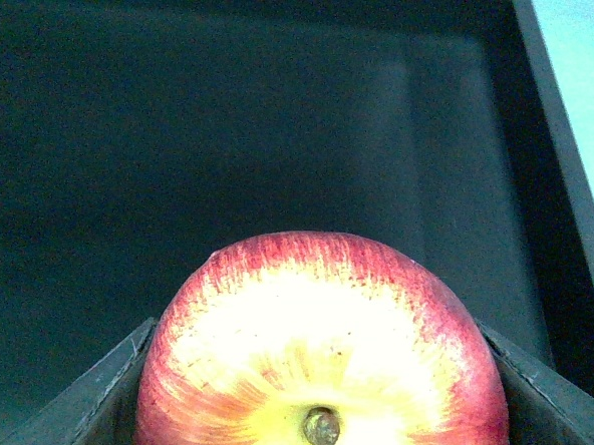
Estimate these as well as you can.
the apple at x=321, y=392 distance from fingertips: 32 mm
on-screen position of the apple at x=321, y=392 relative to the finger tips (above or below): below
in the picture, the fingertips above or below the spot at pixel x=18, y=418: above
